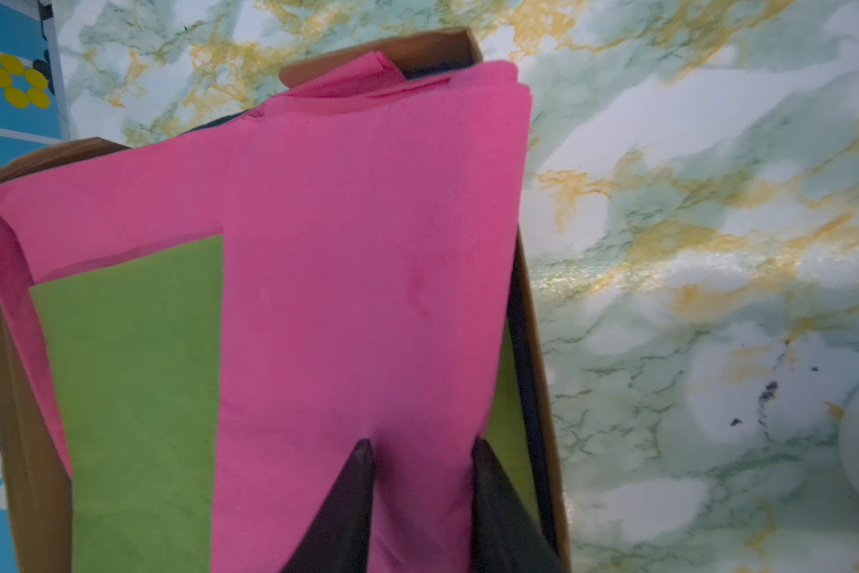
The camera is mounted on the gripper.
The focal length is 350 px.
Depth-wise, along the approach, the shallow cardboard box at (9, 401) lies in front of the fingers by 1.6 in.
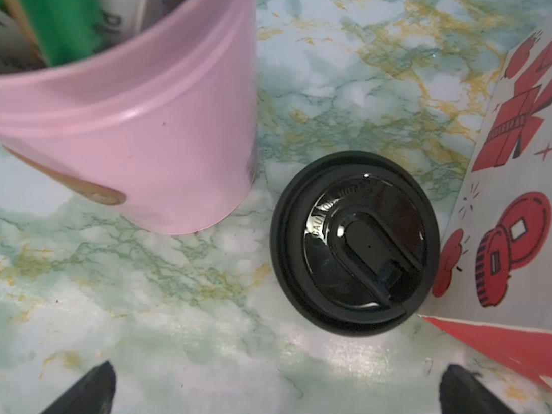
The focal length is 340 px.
Depth-wise, along the approach, the lid at (352, 242) lies in front of the fingers by 2.9 in.
